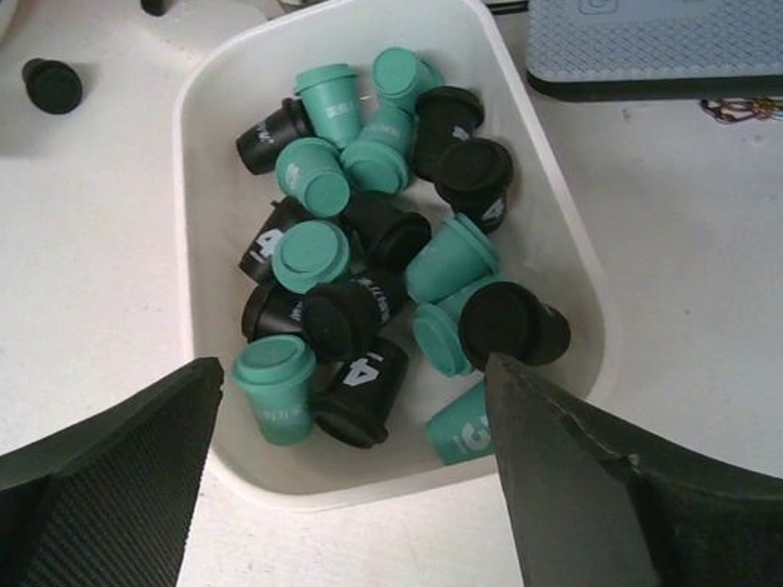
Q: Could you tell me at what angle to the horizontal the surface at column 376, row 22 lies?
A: About 73°
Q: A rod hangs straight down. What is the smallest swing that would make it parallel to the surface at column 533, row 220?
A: About 6°
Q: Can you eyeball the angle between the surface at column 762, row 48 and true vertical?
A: About 89°
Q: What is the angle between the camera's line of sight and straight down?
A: About 27°
